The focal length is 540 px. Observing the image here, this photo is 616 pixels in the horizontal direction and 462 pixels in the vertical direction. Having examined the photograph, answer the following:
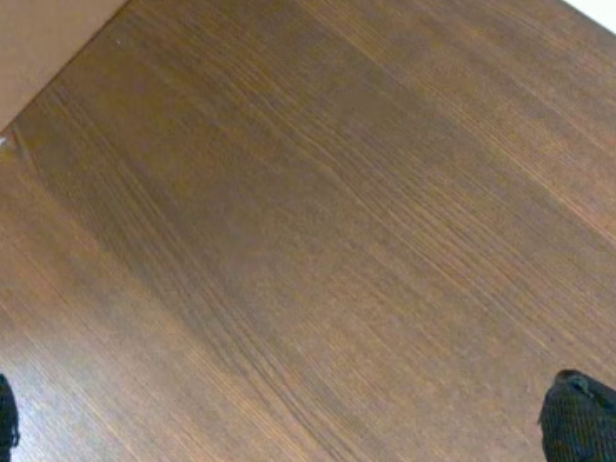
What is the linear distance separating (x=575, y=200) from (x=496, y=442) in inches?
7.80

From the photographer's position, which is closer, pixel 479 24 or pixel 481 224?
pixel 481 224

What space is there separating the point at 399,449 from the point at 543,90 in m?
0.315

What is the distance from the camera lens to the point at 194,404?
43.8 cm

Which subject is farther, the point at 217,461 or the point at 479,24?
the point at 479,24

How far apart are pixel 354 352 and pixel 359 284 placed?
54 millimetres

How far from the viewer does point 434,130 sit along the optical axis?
1.515 feet

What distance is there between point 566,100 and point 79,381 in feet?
1.545

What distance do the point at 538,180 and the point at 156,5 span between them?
1.257 ft

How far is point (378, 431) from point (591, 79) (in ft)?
1.111

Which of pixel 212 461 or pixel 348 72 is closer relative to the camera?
pixel 212 461

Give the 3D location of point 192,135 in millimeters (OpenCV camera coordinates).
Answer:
(-104, -86, 480)

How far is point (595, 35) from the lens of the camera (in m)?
0.465

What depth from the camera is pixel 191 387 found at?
0.441 m

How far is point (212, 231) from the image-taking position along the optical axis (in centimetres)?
46.3

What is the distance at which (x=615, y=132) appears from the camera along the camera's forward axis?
0.448 m

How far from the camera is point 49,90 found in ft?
1.645

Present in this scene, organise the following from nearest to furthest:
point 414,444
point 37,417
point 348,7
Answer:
1. point 414,444
2. point 37,417
3. point 348,7

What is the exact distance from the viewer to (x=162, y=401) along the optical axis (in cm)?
44.1

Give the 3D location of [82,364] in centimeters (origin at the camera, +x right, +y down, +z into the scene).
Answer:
(-19.0, 11.2, 45.2)

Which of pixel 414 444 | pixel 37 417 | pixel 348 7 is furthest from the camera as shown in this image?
pixel 348 7

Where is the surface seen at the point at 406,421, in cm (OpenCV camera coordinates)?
(7.4, 14.5, 42.3)

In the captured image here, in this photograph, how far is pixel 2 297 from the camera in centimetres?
46.9
